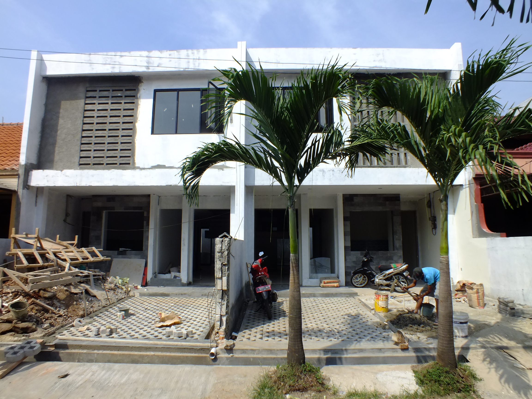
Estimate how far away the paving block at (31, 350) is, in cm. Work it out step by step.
Opposite edges: (25, 355), (40, 345)
Real size ≈ 28.0 cm
Size in the image = sqrt((40 - 25)^2 + (355 - 345)^2) = 18 px
Focal length ≈ 300 px
Depth = focal length * real size / size in the image = 300 * 28.0 / 18 = 466.7 cm
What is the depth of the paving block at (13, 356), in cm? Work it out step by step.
Opposite edges: (4, 357), (25, 354)
Real size ≈ 29.3 cm
Size in the image = sqrt((25 - 4)^2 + (357 - 354)^2) = 21 px
Depth = focal length * real size / size in the image = 300 * 29.3 / 21 = 418.6 cm
